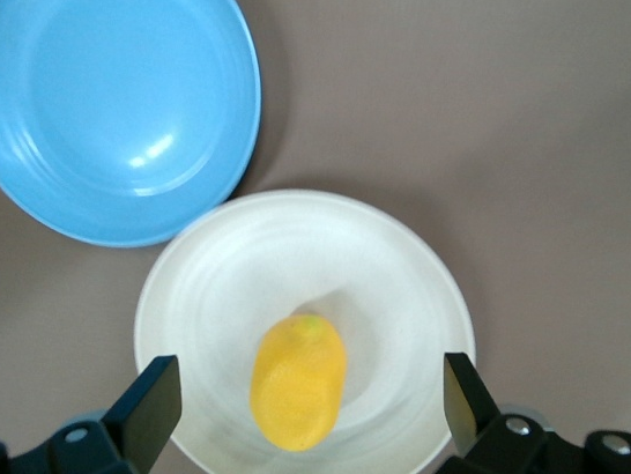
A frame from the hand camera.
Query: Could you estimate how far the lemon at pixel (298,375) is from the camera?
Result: 26.2 centimeters
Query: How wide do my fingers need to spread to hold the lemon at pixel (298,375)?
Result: 5.8 centimeters
